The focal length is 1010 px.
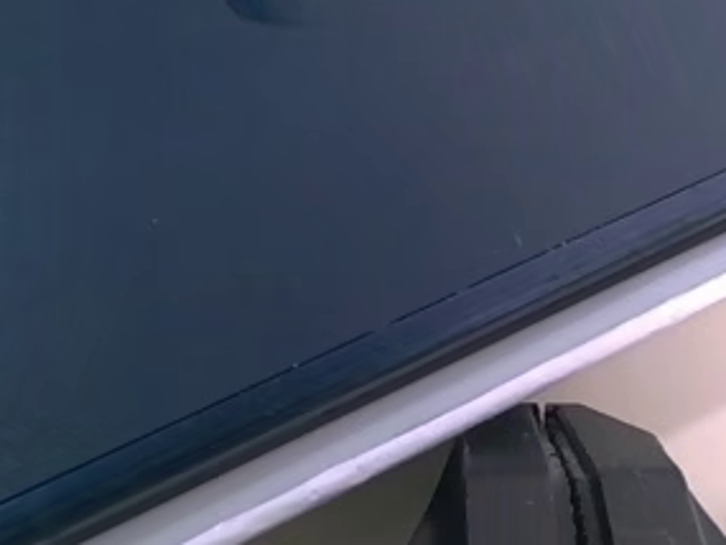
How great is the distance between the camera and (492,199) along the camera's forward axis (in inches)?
3.55

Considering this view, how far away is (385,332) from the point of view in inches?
3.35

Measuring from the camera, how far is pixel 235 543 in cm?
8.3

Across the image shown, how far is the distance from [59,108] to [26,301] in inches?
0.69

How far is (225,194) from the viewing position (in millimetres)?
88

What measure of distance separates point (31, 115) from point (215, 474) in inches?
1.34

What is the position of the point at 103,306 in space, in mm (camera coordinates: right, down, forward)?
(-21, 3, 84)

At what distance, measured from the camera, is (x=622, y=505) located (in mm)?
74

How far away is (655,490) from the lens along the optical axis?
77mm

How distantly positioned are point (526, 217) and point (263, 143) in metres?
0.024

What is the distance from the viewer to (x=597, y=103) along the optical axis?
0.312ft

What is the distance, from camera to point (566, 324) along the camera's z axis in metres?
0.091

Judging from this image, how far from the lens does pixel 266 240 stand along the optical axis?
0.285 feet

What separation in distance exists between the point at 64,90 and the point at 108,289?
0.060 feet

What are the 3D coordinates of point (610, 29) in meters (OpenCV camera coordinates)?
(0.024, -0.024, 0.100)

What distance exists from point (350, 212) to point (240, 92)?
15 millimetres

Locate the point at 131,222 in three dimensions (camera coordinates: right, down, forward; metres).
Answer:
(-0.019, -0.004, 0.087)
